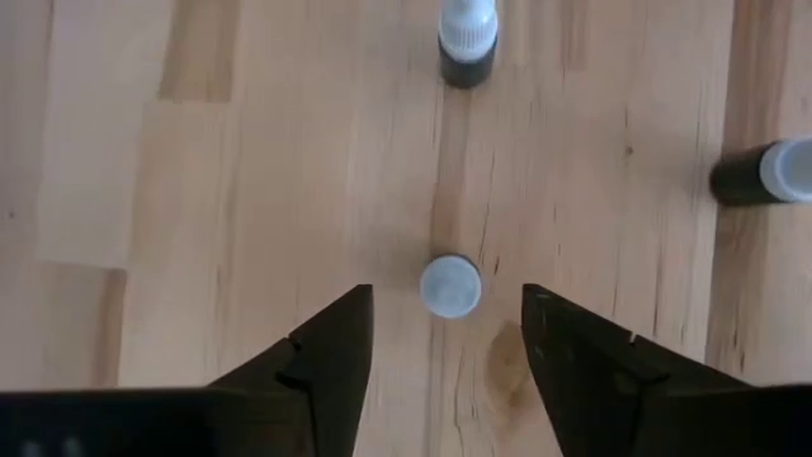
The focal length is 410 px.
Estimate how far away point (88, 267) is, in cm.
16.6
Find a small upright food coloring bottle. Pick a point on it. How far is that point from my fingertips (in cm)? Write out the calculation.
Where the fingertips would meet: pixel (448, 299), depth ≈ 10.9 cm
Small upright food coloring bottle: pixel (452, 284), depth ≈ 11.2 cm
Forward = object depth - fingertip depth = 11.2 - 10.9 = 0.3 cm
Right of the fingertips ≈ 0.1 cm
Down from the fingertips ≈ -0.3 cm
Total distance = √(forward² + right² + down²) = √(0.3² + 0.1² + (-0.3)²) = 0.4 cm
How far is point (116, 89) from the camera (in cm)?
16.6
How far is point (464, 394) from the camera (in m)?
0.148
